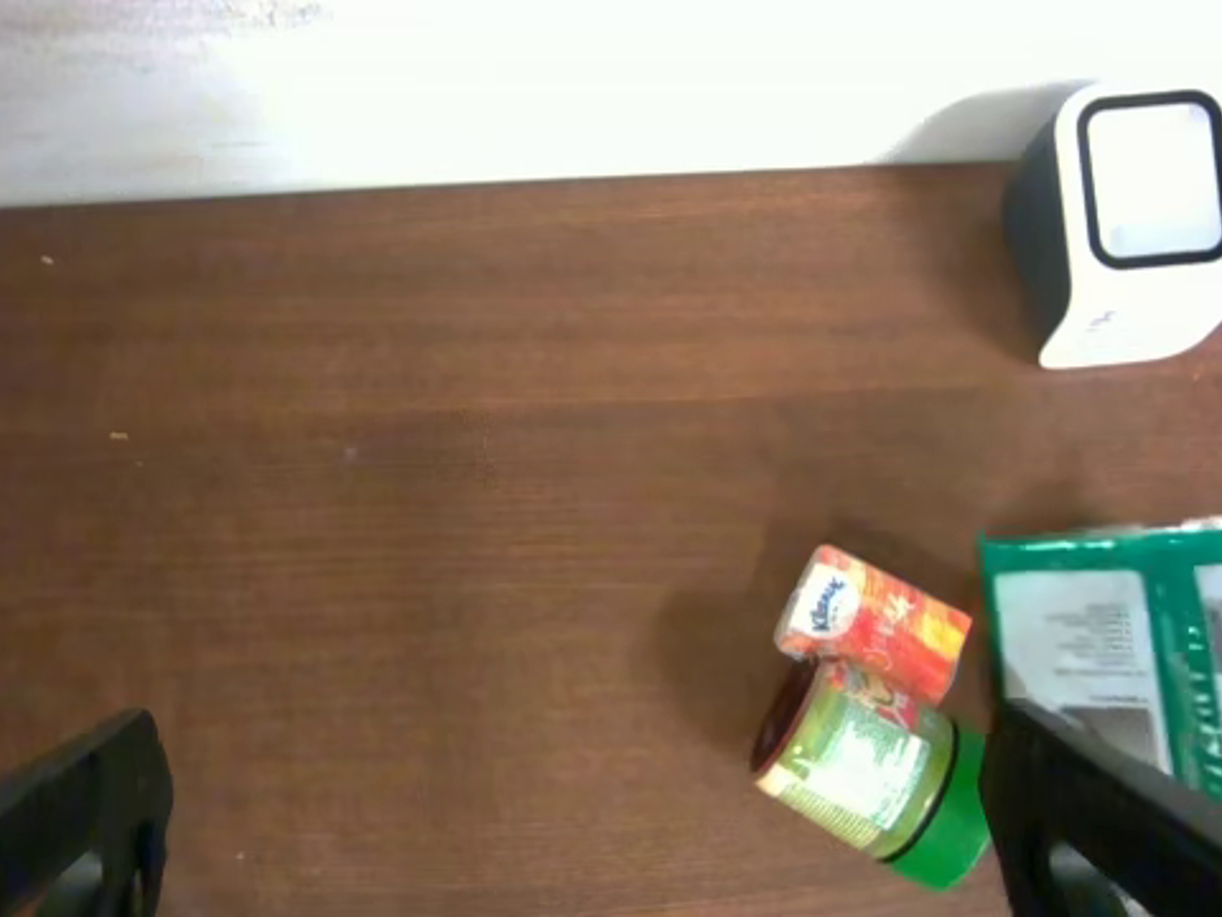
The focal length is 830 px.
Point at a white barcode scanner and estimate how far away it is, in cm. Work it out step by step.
Pixel: (1126, 215)
Edge pixels: (1108, 85), (1140, 361)
Size in pixels = √((1140 − 1108)² + (361 − 85)²) = 278 px
Physical size ≈ 14.2 cm
Depth = focal length × physical size ÷ size in pixels = 830 × 14.2 ÷ 278 = 42.4 cm
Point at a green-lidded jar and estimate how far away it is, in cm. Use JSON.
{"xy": [871, 775], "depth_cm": 32.2}
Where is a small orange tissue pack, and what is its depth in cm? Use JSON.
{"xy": [877, 625], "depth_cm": 34.5}
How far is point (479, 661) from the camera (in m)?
0.40
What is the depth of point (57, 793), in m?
0.07
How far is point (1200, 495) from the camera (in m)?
0.42
